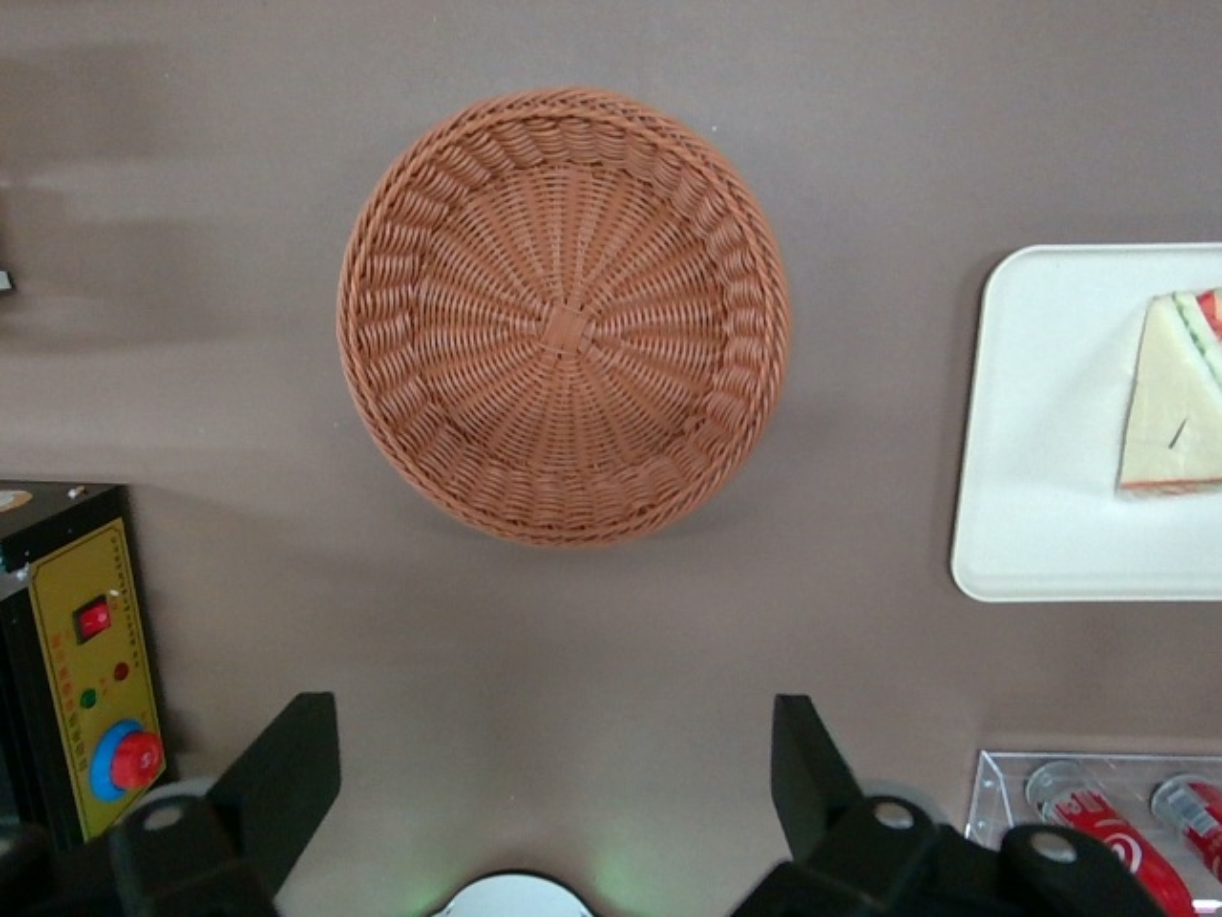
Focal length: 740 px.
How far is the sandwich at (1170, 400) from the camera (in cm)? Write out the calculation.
Actual size ≈ 13.7 cm
Endpoints: (1170, 295), (1170, 491)
Size in pixels = 491 - 295 = 196 px
Distance = focal length · actual size / size in pixels = 740 · 13.7 / 196 = 51.7 cm
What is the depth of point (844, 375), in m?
0.54
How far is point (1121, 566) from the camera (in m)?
0.57
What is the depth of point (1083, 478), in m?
0.55
